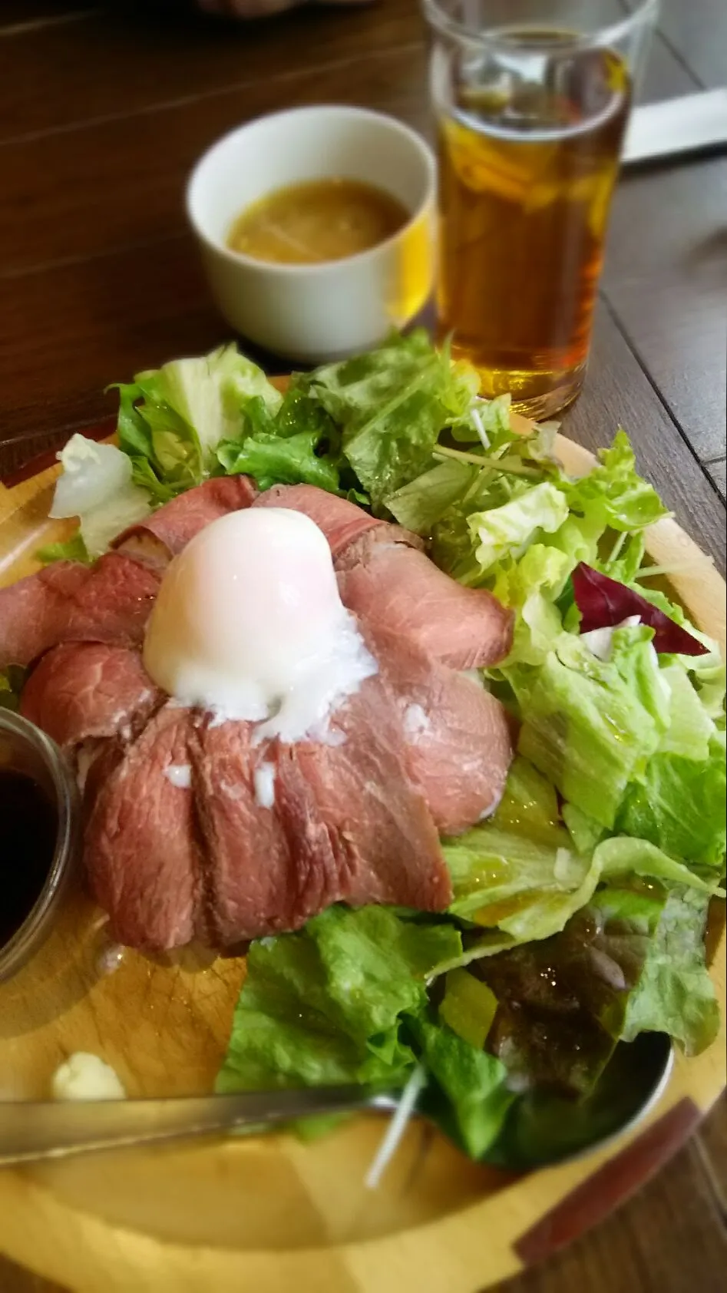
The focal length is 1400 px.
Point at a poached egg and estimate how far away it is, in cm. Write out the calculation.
Location: (258, 626)
Edges: (206, 527), (317, 737)
Size in the image = √((317 - 206)² + (737 - 527)²) = 238 px
Actual size ≈ 5.2 cm
Distance = focal length · actual size / size in the image = 1400 · 5.2 / 238 = 30.6 cm
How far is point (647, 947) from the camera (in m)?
0.304
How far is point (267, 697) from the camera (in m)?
0.310
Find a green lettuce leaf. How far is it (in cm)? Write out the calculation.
Location: (361, 1018)
Edges: (247, 969), (511, 1096)
Size in the image = √((511 - 247)² + (1096 - 969)²) = 293 px
Actual size ≈ 6.3 cm
Distance = focal length · actual size / size in the image = 1400 · 6.3 / 293 = 30.1 cm
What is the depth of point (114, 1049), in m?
0.318
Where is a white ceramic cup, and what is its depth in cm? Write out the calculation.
Location: (332, 285)
Edges: (305, 109), (328, 357)
Size in the image = √((328 - 305)² + (357 - 109)²) = 249 px
Actual size ≈ 7.4 cm
Distance = focal length · actual size / size in the image = 1400 · 7.4 / 249 = 41.6 cm
